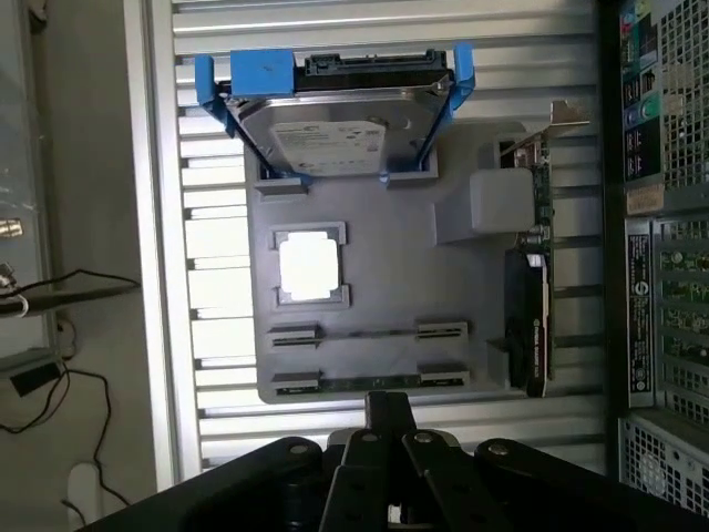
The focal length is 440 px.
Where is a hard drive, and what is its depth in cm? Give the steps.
Pixel: (330, 116)
Edge pixels: (214, 116), (454, 109)
Span in pixels = √((454 - 214)² + (116 - 109)²) = 240 px
Real span ≈ 11.1 cm
Depth = focal length × real span / span in pixels = 440 × 11.1 / 240 = 20.4 cm
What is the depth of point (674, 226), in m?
0.30
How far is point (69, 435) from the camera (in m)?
1.21
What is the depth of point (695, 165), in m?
0.25
